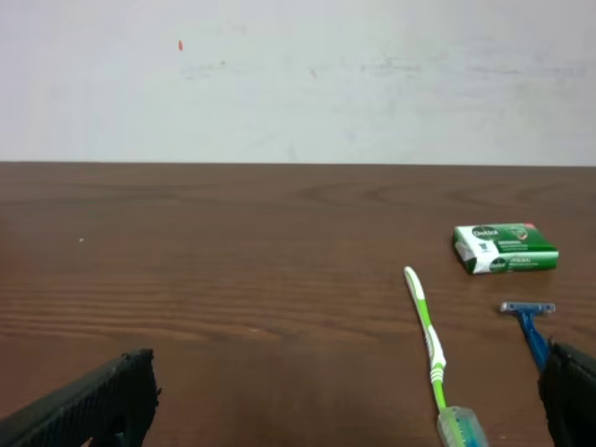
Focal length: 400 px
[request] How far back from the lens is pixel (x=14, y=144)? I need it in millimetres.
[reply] Roughly 640 millimetres from the viewpoint.
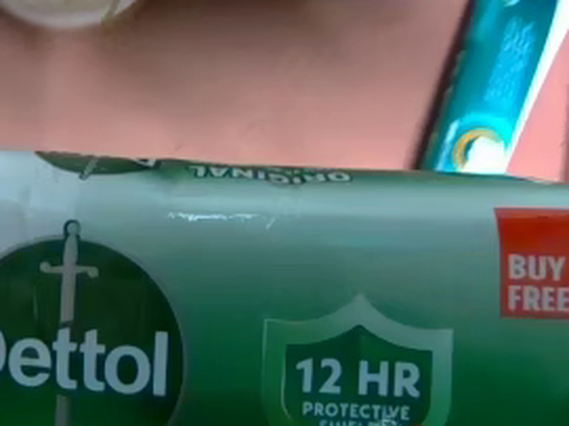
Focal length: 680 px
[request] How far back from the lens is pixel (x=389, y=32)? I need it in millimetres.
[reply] Roughly 215 millimetres from the viewpoint.
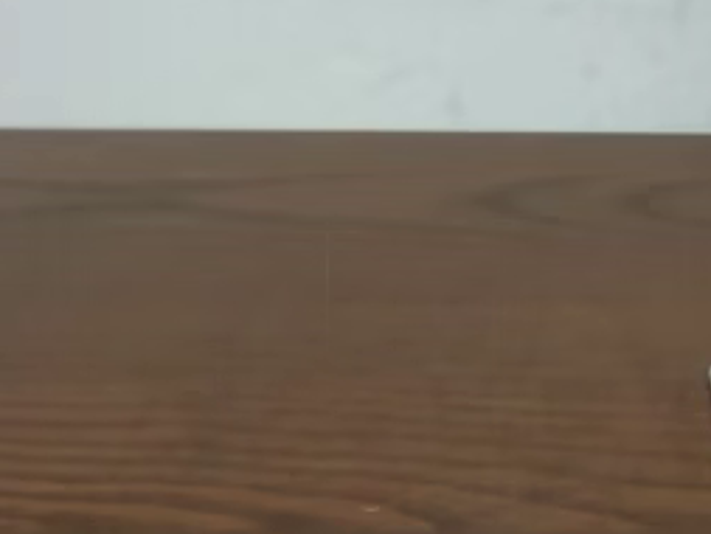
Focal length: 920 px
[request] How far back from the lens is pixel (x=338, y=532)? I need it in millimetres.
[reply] Roughly 325 millimetres from the viewpoint.
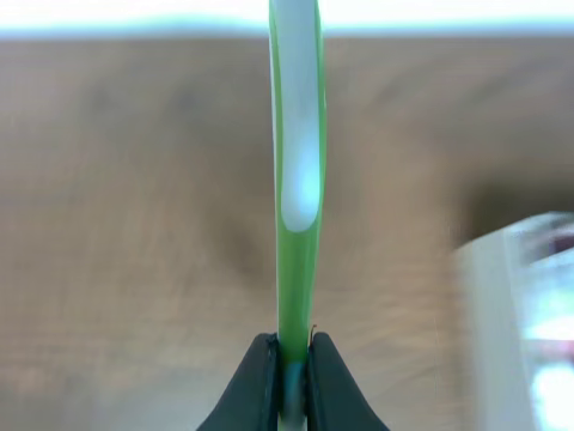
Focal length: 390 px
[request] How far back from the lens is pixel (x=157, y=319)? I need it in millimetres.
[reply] Roughly 327 millimetres from the viewpoint.
